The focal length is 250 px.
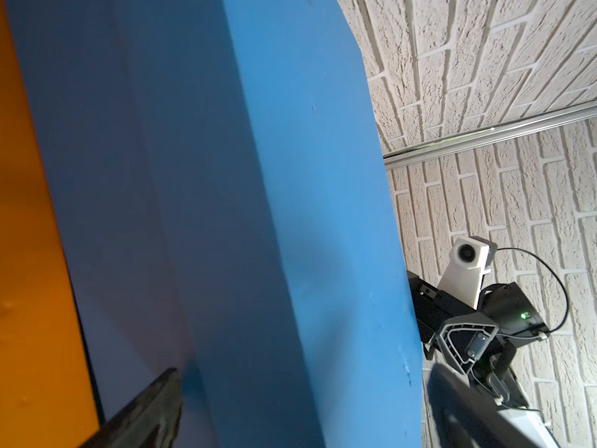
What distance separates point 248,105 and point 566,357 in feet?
3.052

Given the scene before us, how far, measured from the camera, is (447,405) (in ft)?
0.255

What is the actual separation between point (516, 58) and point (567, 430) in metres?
0.822

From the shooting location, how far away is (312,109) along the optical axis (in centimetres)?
10.8

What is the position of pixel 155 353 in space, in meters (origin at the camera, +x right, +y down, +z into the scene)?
(-0.052, 0.045, 0.093)

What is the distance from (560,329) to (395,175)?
565 mm

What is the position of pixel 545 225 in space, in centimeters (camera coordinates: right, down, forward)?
(64.9, 0.4, 63.0)

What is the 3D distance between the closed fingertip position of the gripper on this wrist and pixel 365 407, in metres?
0.035

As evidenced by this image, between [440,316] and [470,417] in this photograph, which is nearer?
[470,417]

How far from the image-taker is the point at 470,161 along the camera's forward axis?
2.330 ft

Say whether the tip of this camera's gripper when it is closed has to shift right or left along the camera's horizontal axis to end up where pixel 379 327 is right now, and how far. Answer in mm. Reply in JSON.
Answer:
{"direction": "right", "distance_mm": 44}

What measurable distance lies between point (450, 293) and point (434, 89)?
0.374m

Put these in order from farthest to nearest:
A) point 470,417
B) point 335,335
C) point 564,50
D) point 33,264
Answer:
point 564,50 → point 33,264 → point 335,335 → point 470,417

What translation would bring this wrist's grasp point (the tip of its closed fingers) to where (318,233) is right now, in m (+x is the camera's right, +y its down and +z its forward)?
(0.004, -0.049, 0.000)

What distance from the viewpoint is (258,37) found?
0.079 metres

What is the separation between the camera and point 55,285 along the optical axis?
129 mm

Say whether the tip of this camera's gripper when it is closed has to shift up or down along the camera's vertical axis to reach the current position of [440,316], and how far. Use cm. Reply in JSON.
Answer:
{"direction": "down", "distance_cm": 5.7}

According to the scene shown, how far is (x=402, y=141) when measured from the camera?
71.4 cm

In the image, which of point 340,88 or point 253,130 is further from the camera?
point 340,88

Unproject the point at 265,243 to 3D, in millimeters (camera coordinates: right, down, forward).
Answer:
(-9, 6, 73)

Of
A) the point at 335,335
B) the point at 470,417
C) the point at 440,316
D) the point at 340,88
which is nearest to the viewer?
the point at 470,417

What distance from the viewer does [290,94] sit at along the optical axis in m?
0.091

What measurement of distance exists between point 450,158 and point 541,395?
63.3 cm

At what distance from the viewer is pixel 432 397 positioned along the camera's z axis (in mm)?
87

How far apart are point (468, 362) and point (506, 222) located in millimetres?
554

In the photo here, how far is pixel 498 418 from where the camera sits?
0.062 metres
